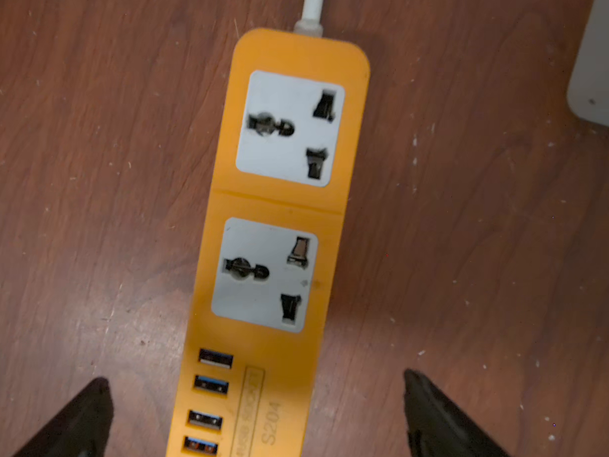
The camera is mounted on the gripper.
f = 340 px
Q: In the actual world, point [242, 235] is how far from the orange power strip at [267, 202]? Measure in mm. Just the number.
A: 14
Q: What's nearer the camera in this picture, point [544, 17] or point [242, 235]?
A: point [242, 235]
Q: Determine the distance from point [544, 17] to point [41, 340]. Measure in mm. Just the number.
A: 261
Q: What depth does the camera see the orange power strip at [267, 202] at? Measure in mm. Just the number.
A: 116
Q: Relative to point [294, 140], how far back does point [48, 350] sit? Measure in mm. Just the number.
A: 31
Q: For this image, determine the depth of point [41, 340]. Measure in mm. Just the number.
A: 147
Q: If I drew a straight line from point [294, 140] to point [472, 83], how long would it be? Measure in mm. Just the number.
A: 88
Q: How far from the camera would you say point [43, 274] is? Measure in mm. Just the number.
A: 145
